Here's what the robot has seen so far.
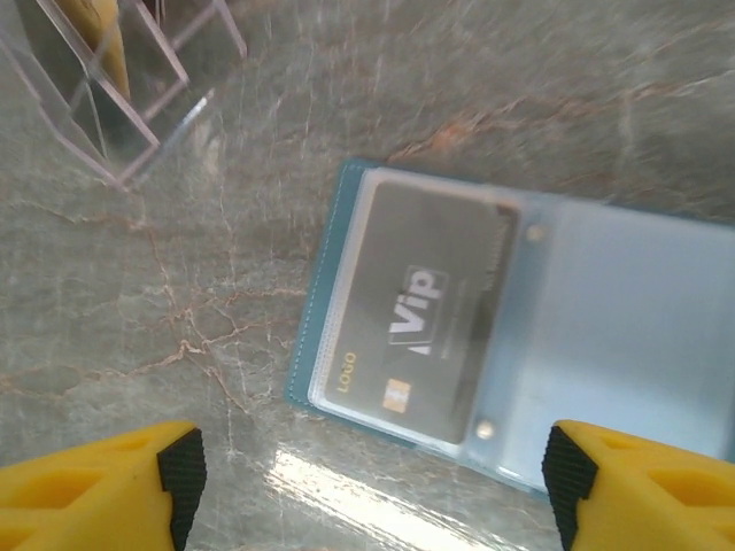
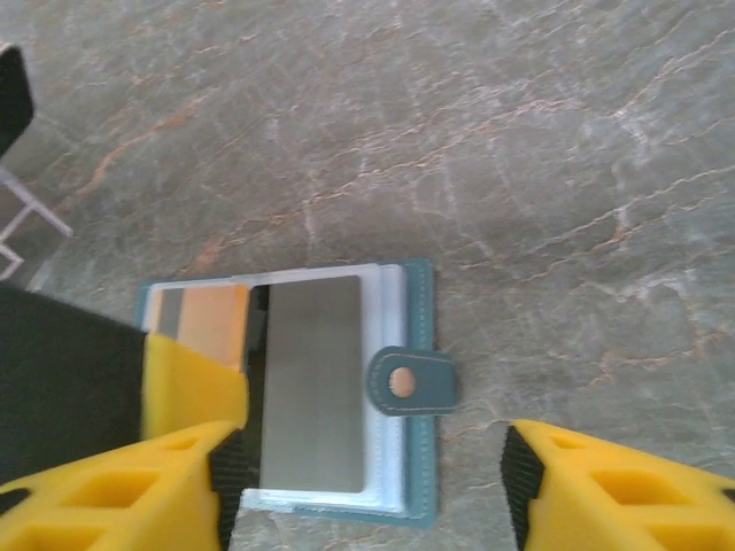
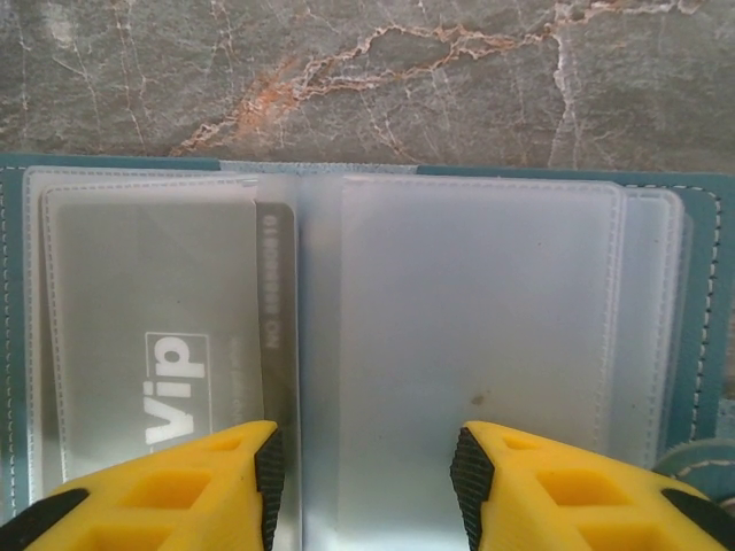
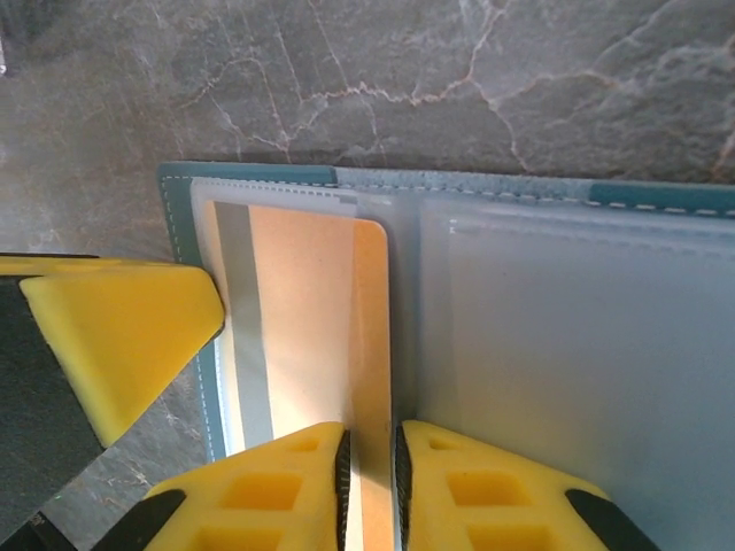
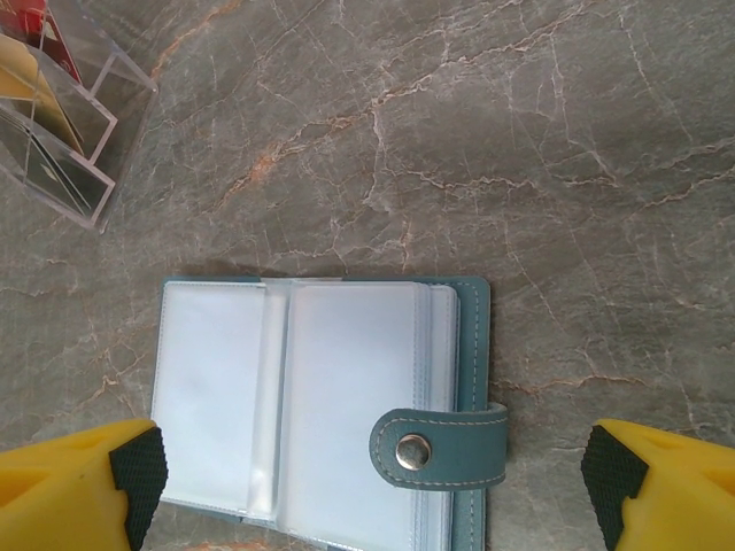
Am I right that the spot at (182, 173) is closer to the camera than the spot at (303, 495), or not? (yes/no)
No
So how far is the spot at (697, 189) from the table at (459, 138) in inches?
Around 3.1in
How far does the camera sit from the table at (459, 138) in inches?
Around 6.6in
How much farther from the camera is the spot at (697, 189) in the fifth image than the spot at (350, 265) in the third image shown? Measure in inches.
1.6in
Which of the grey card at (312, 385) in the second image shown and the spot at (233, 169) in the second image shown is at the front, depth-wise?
The grey card at (312, 385) in the second image shown
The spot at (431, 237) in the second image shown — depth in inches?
Around 7.8in
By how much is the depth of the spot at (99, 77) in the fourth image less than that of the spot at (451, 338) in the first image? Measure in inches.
1.6in
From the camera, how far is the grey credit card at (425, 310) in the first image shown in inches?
Around 6.5in
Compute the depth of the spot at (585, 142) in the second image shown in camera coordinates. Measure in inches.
Around 7.4in
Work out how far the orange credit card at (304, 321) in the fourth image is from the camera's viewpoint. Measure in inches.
Around 3.8in
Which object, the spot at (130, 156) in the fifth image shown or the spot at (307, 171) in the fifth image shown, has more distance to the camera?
The spot at (130, 156) in the fifth image shown
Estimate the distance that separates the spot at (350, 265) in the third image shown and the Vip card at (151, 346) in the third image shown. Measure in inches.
Around 1.9in
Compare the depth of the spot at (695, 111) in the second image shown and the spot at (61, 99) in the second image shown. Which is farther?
The spot at (61, 99) in the second image shown
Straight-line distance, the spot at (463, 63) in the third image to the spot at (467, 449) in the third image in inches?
Around 3.0in
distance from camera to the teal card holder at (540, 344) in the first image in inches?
Around 6.0in
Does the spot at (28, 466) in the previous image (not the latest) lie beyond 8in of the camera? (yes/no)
No
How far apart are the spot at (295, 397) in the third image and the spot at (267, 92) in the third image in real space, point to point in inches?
Around 2.6in
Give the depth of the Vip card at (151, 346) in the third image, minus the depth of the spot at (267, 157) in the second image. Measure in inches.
-5.7in
